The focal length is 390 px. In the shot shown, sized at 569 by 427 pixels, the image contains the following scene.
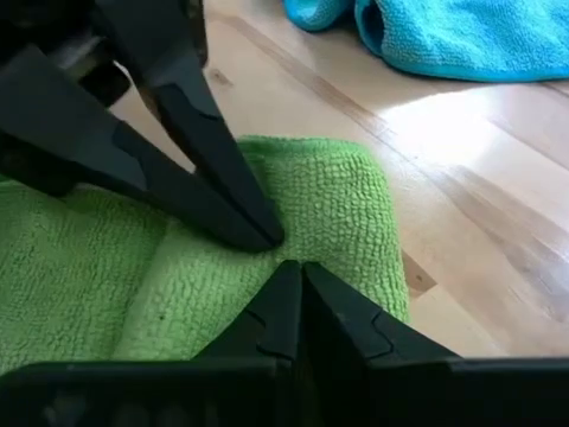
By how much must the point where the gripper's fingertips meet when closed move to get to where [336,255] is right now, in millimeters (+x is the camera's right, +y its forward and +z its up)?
(6, -8, 7)

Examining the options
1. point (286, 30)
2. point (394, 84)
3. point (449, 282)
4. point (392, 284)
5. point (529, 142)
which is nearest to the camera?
point (392, 284)

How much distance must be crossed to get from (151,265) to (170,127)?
40 mm

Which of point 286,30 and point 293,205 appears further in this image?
point 286,30

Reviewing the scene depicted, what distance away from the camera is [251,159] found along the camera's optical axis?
0.12 meters

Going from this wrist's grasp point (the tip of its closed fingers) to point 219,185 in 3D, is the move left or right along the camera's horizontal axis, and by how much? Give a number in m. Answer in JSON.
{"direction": "left", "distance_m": 0.025}

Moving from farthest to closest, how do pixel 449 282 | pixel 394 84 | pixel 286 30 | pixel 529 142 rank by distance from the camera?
pixel 286 30
pixel 394 84
pixel 529 142
pixel 449 282

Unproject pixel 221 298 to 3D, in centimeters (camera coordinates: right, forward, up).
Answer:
(-1.6, 9.7, -2.1)

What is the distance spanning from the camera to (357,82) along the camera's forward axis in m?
0.20

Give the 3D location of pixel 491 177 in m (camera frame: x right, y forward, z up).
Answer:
(0.083, 0.157, 0.015)

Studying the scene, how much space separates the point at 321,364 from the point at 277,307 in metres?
0.02

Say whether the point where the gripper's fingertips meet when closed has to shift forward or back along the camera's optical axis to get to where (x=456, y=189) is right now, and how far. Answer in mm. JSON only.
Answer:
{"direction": "forward", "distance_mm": 42}

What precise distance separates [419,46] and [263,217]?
0.489 feet

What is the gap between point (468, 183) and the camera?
0.15 metres

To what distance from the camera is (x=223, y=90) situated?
195mm

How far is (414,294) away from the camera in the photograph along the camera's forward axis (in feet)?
0.40

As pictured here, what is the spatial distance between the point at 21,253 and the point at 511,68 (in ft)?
0.78

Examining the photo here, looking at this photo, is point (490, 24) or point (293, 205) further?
point (490, 24)

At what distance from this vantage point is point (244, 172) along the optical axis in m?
0.10

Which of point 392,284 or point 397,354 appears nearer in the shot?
point 397,354

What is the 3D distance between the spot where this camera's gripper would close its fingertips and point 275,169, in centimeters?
3.3

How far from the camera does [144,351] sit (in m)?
0.09

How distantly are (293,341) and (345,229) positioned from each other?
4.4cm

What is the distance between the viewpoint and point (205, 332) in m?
0.09

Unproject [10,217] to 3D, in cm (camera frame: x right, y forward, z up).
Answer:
(-9.2, 12.6, -0.1)

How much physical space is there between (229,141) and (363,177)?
0.04 meters

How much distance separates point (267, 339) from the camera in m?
0.06
